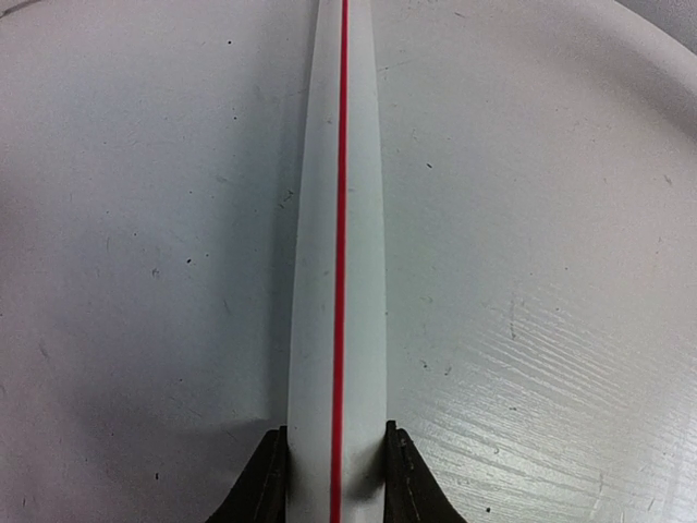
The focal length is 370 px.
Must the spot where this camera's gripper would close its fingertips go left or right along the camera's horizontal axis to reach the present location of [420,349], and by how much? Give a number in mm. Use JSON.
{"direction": "right", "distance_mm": 24}

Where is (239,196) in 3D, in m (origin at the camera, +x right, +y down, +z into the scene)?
(-0.035, -0.020, 0.127)

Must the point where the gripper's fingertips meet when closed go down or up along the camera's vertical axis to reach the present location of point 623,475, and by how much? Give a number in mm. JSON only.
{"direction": "down", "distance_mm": 27}

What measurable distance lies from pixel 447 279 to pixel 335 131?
0.067 metres

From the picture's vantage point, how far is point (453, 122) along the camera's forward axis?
142mm

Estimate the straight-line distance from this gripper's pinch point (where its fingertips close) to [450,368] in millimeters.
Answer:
39

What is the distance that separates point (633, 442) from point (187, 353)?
0.521ft

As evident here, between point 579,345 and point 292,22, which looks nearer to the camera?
point 579,345

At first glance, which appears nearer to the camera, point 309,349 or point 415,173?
point 309,349

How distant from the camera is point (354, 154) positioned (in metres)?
0.130

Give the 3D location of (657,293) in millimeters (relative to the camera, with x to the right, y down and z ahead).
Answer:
(132, 16, 115)

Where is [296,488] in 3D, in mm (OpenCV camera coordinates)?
(-11, 60, 82)

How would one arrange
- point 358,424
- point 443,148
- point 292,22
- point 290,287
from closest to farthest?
1. point 358,424
2. point 290,287
3. point 443,148
4. point 292,22

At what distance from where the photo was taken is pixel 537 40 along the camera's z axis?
0.173 m

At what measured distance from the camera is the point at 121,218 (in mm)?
123

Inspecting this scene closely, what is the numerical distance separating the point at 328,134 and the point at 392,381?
89 mm

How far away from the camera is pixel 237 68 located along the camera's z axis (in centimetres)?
15.4

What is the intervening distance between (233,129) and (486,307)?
11.5 centimetres

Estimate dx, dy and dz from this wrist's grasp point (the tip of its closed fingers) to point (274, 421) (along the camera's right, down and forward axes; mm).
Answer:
(-19, -4, 6)

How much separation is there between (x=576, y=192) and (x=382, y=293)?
0.095 meters

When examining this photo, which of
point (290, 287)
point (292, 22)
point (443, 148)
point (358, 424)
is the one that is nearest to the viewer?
point (358, 424)

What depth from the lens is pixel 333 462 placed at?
8.5 cm

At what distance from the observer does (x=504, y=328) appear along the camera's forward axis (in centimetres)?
11.0

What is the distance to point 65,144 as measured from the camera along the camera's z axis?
13.8 cm

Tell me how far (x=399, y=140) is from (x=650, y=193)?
0.128m

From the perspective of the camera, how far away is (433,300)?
114mm
